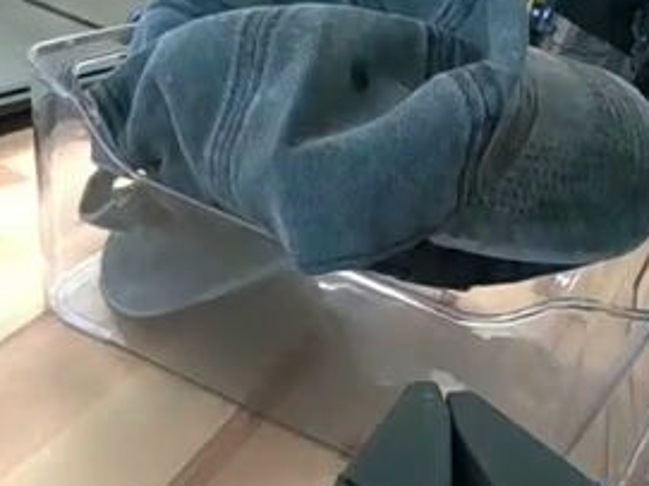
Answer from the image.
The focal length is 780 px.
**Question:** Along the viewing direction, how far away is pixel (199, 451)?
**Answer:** 34.6cm

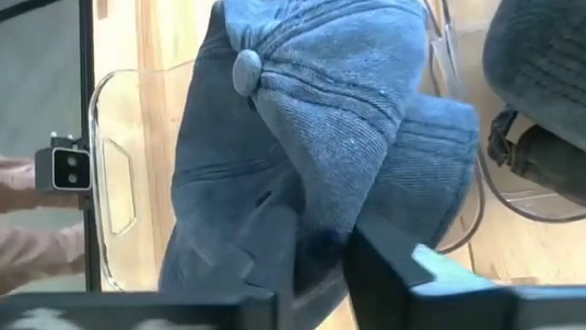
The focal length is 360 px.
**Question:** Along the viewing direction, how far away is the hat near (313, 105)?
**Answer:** 10.6cm

